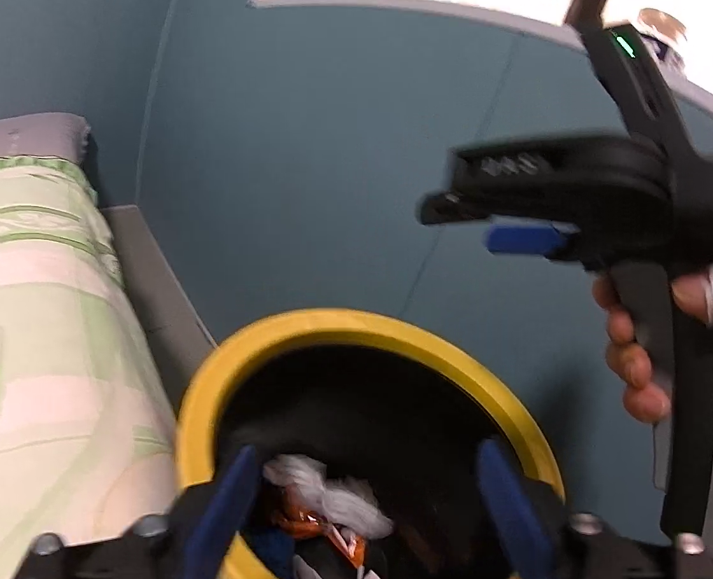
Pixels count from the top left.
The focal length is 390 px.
Checking the surface at (x=333, y=277) against the surface at (x=365, y=575), the farther from the camera turns out to be the surface at (x=333, y=277).
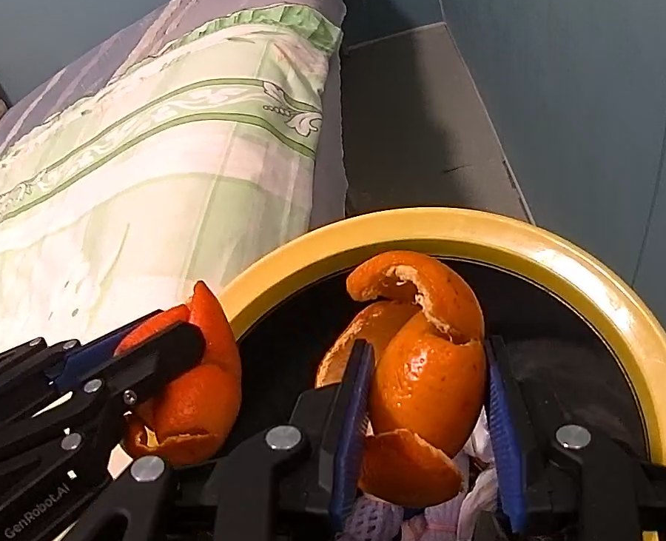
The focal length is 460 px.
Checking the green floral quilt at (x=134, y=183) against the surface at (x=462, y=52), the farther from the camera turns out to be the surface at (x=462, y=52).
